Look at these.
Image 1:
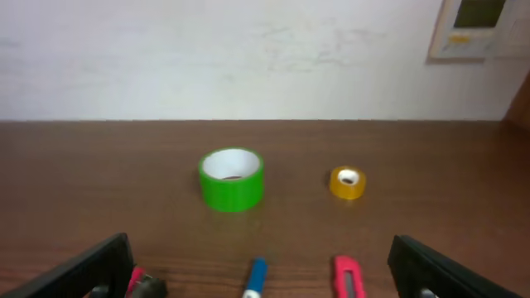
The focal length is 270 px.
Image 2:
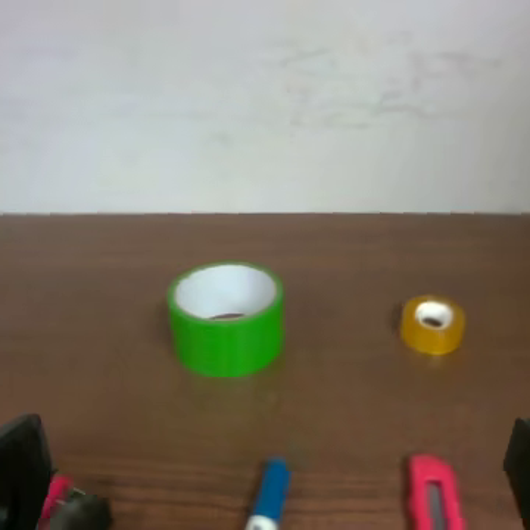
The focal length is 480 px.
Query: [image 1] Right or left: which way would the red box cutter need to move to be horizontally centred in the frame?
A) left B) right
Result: A
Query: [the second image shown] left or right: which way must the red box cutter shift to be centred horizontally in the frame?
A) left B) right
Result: A
